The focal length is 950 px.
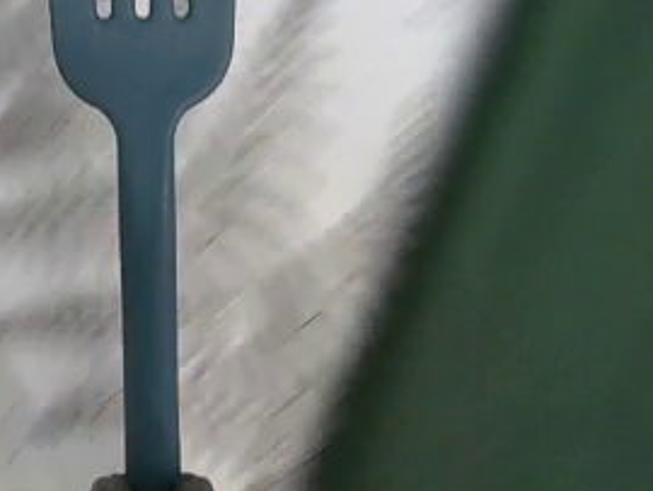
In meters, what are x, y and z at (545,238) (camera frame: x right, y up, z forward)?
(0.042, 0.001, 0.196)

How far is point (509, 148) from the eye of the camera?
19.2cm

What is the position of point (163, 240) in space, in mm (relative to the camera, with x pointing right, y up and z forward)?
(-22, 1, 128)

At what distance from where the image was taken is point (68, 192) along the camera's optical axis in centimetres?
17.6

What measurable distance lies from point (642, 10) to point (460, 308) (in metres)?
0.063

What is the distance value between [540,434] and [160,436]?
0.325 ft

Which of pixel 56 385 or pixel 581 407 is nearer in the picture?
pixel 56 385

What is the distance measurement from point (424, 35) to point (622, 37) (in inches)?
1.45

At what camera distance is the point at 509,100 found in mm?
191

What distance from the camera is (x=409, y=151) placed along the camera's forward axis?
19.0 cm

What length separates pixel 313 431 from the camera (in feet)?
0.636

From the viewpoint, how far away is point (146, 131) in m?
0.126

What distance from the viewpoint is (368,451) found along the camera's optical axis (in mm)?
194

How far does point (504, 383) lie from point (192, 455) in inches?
2.55

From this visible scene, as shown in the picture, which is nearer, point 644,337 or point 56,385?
point 56,385

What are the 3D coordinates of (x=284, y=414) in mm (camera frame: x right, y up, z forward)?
(-9, -34, 192)

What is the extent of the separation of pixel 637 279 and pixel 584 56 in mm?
45

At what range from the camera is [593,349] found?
0.202 m

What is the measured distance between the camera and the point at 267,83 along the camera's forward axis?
182 mm

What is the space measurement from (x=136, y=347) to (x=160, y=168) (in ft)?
0.080
